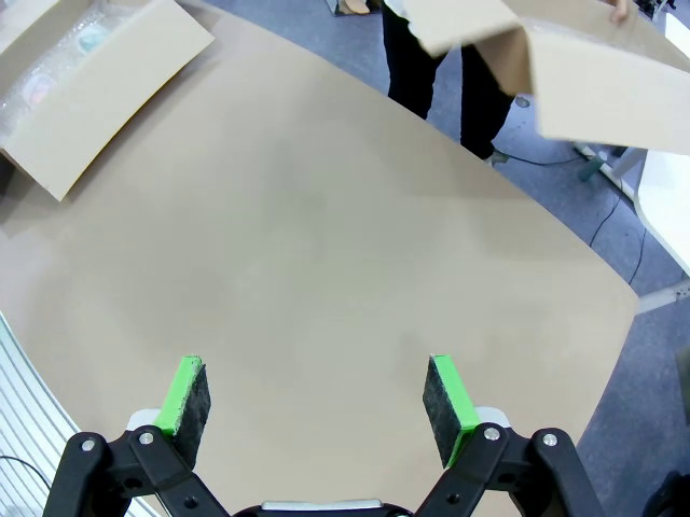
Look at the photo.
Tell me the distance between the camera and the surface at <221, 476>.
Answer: Somewhere near 35.8 cm.
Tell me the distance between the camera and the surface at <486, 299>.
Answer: Somewhere near 43.5 cm.
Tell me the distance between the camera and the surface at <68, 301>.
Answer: Somewhere near 40.2 cm.
